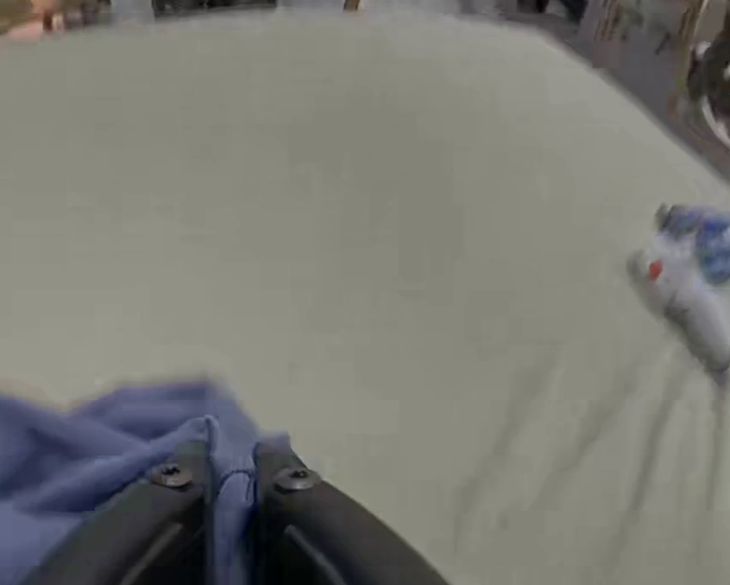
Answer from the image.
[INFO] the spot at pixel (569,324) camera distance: 363 millimeters
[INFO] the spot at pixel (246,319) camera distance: 316 millimeters
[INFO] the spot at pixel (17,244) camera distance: 313 millimeters
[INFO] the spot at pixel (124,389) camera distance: 262 millimeters
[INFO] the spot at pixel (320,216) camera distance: 396 millimeters
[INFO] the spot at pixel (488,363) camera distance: 327 millimeters
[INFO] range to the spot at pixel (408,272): 371 millimeters
